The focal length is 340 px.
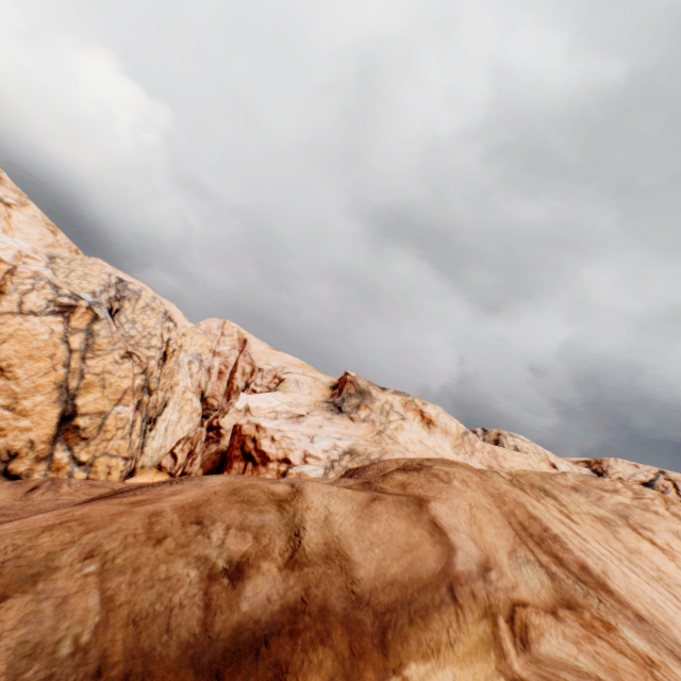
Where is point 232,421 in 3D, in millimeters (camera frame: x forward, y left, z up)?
(31609, 10026, -7557)

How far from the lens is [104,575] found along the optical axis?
301cm

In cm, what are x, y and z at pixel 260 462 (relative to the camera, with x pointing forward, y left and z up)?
(2503, 591, -896)

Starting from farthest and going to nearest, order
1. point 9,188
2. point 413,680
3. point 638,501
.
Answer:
point 9,188 > point 638,501 > point 413,680

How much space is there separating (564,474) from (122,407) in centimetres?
2998

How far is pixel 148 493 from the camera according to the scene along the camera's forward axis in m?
4.64

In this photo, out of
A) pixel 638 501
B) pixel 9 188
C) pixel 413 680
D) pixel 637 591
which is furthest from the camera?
pixel 9 188

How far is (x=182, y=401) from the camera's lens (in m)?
38.9

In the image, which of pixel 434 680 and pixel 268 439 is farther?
pixel 268 439

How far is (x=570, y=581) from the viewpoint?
15.8ft

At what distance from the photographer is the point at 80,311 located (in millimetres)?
24578

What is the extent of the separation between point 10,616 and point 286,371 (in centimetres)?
3907

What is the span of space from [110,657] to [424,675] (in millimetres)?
2497

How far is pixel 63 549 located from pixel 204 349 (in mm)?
46810

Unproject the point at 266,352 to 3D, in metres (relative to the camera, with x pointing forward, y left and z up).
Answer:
(46.25, 10.04, -1.66)

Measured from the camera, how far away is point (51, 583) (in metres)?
2.80

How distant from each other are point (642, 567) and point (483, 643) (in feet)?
17.9

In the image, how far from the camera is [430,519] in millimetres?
4473

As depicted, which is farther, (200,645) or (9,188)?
(9,188)

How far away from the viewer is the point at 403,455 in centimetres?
2445

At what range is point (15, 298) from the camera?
22000 mm

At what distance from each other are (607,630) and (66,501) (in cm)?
870

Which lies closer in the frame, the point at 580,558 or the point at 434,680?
the point at 434,680
